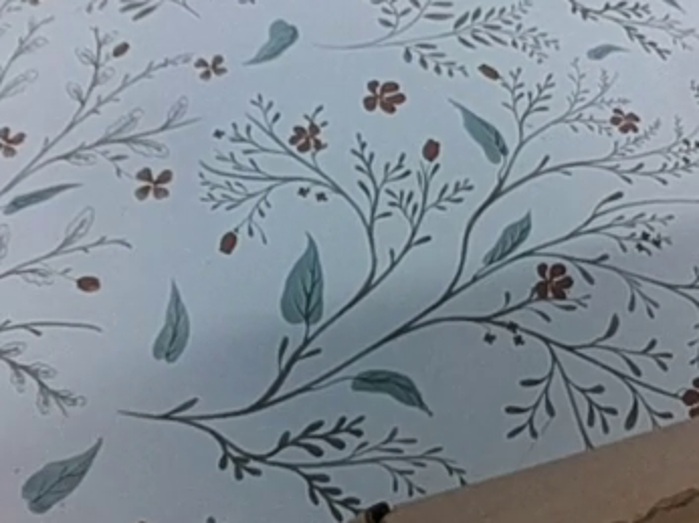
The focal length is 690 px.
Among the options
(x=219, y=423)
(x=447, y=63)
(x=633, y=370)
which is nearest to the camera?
(x=219, y=423)

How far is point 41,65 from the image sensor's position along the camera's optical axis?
0.253 meters

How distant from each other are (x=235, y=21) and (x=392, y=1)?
68 mm

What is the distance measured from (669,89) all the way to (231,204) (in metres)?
0.202

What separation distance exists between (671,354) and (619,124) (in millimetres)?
102

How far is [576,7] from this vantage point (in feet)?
0.983

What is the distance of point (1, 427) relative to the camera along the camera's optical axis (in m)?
0.199

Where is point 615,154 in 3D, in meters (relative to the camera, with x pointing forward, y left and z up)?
(0.267, -0.108, 0.045)

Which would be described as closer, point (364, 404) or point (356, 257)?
point (364, 404)

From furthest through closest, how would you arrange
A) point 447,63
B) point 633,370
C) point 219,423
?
point 447,63 → point 633,370 → point 219,423

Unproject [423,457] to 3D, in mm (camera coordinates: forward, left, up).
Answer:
(211, -23, -62)

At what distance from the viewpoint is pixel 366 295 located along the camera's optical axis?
0.755 feet

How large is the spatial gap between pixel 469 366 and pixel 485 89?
11.6 cm

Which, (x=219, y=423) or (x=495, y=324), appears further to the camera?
(x=495, y=324)

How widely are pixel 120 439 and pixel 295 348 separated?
0.208ft

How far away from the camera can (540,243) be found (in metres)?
0.246

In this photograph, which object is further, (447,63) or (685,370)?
(447,63)

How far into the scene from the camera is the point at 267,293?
227mm

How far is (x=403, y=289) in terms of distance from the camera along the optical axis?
232 mm

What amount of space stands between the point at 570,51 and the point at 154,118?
7.04 inches

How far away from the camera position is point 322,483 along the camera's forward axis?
0.670ft

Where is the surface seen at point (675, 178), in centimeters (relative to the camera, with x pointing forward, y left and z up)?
(26.7, -13.7, 3.7)

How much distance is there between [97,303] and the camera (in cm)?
21.8
